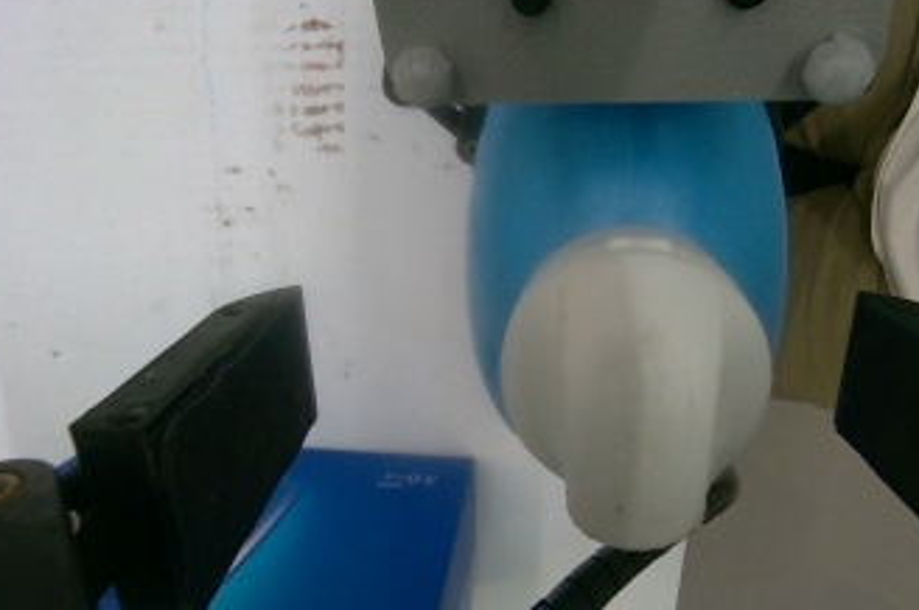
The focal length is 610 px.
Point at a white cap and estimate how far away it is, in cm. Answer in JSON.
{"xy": [634, 359], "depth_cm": 6.9}
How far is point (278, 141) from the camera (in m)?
0.347
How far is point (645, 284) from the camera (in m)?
0.072
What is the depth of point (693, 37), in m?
0.068
